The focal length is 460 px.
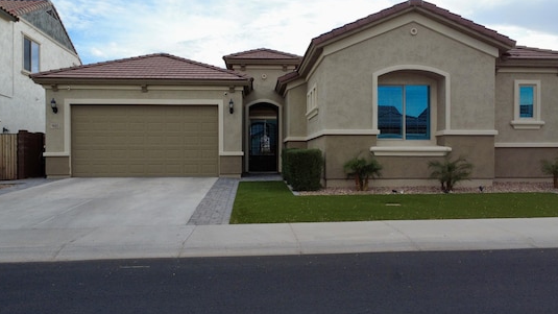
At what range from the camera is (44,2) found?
2543cm

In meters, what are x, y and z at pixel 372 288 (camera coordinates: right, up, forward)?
(1.07, -1.50, 5.25)

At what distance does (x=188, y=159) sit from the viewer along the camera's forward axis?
17.8m

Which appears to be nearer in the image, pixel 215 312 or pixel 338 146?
pixel 215 312

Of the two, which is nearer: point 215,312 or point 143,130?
point 215,312

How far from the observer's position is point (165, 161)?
17654mm

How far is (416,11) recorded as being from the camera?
14.0 meters

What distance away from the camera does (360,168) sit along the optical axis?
13.5m

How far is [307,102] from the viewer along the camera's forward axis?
60.5ft

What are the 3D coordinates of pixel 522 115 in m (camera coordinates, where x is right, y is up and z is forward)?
(8.47, 1.46, 15.96)

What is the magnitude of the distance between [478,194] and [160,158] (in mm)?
11170

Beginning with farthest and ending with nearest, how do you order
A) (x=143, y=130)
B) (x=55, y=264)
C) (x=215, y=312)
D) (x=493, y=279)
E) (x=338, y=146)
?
1. (x=143, y=130)
2. (x=338, y=146)
3. (x=55, y=264)
4. (x=493, y=279)
5. (x=215, y=312)

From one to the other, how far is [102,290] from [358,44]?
11.0 metres

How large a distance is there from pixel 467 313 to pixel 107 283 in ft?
13.3

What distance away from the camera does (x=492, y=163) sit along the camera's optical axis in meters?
14.4

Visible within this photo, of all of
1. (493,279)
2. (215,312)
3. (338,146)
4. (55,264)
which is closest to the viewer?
(215,312)

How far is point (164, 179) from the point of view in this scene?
54.6 ft

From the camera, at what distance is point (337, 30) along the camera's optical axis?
1368cm

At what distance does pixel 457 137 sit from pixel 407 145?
1520 millimetres

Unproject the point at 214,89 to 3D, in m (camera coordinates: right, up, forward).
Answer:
(-2.45, 2.58, 17.76)

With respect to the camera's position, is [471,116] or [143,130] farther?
[143,130]

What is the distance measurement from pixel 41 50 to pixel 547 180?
24345 millimetres

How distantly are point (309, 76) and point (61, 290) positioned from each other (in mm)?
13446
